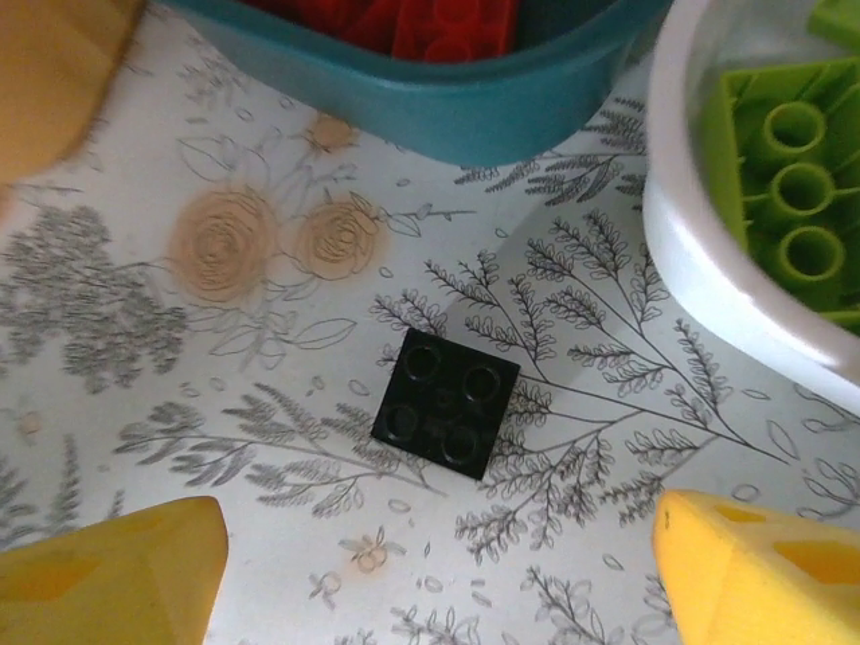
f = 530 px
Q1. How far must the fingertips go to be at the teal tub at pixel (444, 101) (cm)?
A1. Roughly 8.2 cm.

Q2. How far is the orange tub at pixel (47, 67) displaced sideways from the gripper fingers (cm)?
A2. Left: 12.3 cm.

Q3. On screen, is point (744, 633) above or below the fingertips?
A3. Below.

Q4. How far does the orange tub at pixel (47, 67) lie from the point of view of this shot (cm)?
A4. Roughly 16.5 cm.

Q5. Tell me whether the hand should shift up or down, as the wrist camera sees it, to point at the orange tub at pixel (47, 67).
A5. Up.

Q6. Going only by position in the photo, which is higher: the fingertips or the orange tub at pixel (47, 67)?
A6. The orange tub at pixel (47, 67).

